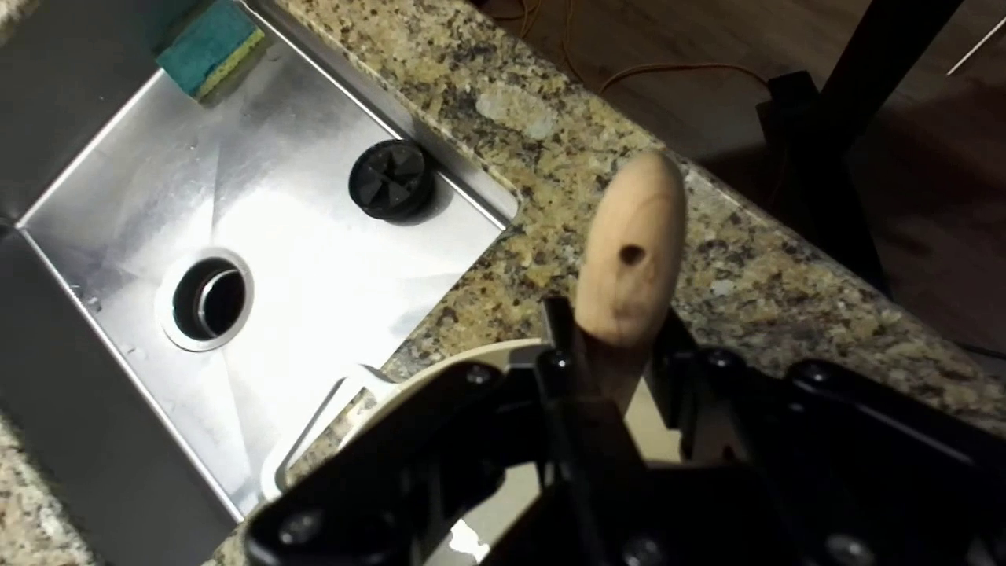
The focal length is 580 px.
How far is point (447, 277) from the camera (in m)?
0.562
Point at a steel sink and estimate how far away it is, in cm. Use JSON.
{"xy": [313, 291], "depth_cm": 59.3}
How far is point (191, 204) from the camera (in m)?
0.645
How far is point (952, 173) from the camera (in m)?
1.118
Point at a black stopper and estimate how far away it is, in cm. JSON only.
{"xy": [391, 179], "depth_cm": 56.7}
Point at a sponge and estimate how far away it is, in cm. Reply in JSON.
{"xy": [205, 48], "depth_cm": 65.2}
